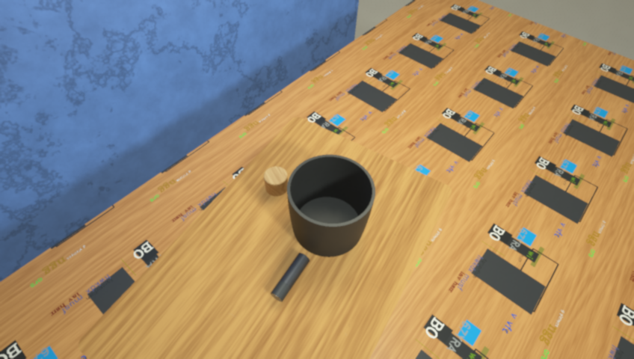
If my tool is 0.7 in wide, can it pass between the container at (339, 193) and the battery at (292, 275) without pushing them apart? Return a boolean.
false
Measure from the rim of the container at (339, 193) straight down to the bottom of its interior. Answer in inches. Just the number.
3.5
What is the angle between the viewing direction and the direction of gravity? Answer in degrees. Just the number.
37
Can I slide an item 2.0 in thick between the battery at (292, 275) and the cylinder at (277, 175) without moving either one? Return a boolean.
true
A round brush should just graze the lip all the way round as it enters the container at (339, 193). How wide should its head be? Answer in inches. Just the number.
4.1
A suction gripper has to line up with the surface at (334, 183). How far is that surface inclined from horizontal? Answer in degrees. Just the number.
86
